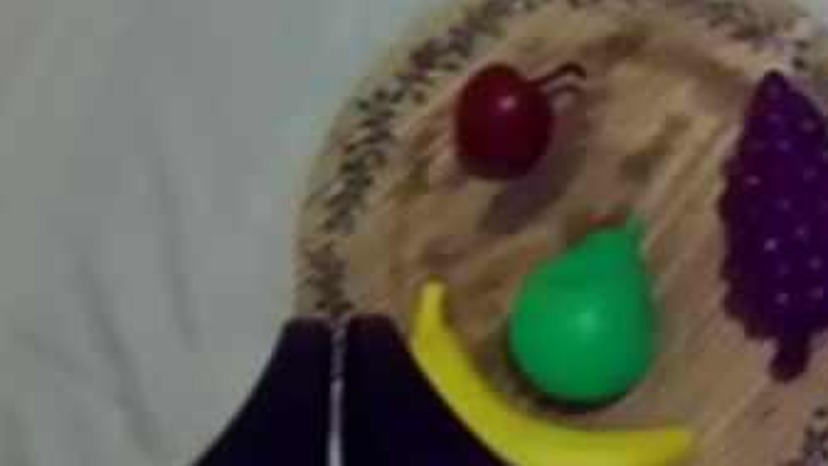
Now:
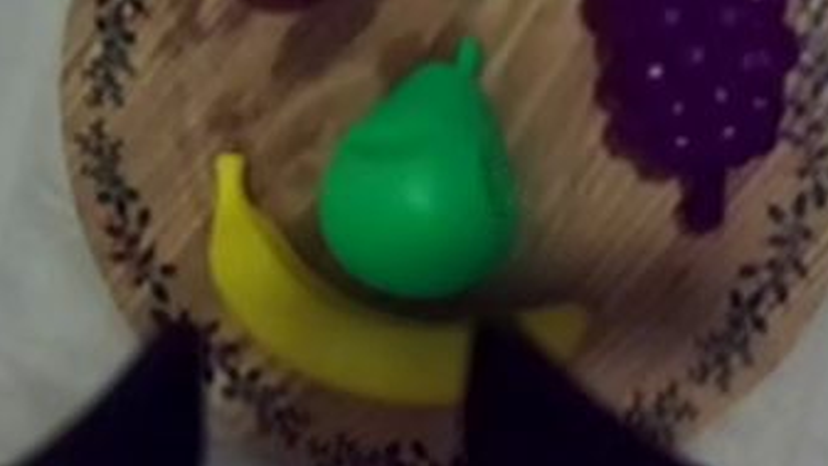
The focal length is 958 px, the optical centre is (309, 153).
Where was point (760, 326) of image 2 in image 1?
[826, 456]
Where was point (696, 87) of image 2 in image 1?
[798, 256]
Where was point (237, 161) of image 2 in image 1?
[440, 290]
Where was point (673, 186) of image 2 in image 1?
[771, 344]
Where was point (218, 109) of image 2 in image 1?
[429, 248]
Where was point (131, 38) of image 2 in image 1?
[369, 182]
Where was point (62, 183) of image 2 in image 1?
[287, 291]
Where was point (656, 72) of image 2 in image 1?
[771, 245]
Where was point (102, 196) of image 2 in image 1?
[320, 304]
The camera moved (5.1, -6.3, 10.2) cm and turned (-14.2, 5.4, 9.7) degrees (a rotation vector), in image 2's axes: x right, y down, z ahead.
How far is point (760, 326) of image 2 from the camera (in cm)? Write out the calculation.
In image 1: (826, 456)
Lens distortion: too large to triangulate
Depth by eye ≈ 32.5 cm
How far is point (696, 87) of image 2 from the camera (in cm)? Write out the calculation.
In image 1: (798, 256)
Lens distortion: too large to triangulate
Depth by eye ≈ 29.1 cm
